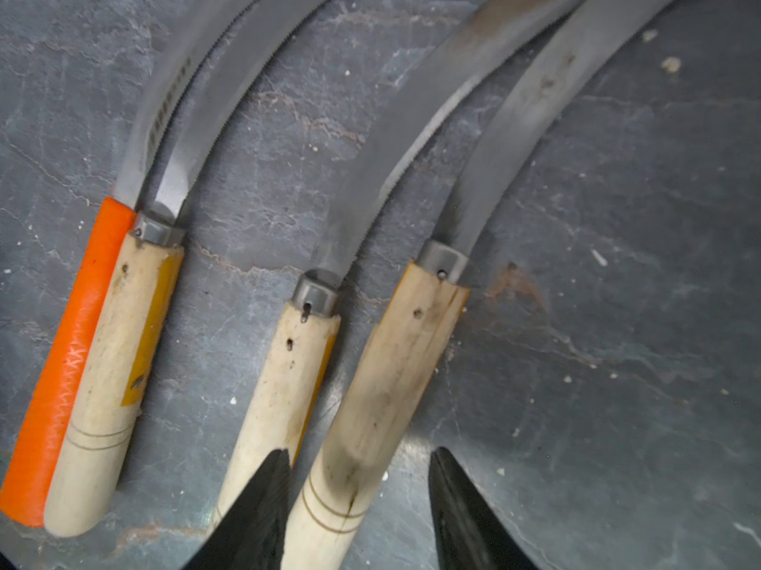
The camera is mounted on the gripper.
Best lateral move for the gripper to clear the wooden handle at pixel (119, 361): right.
As the camera sees it, getting the wooden handle at pixel (119, 361) to the orange-handled sickle at pixel (30, 471) takes a move of 5.2 centimetres to the left, 5.0 centimetres down and 1.7 centimetres forward.
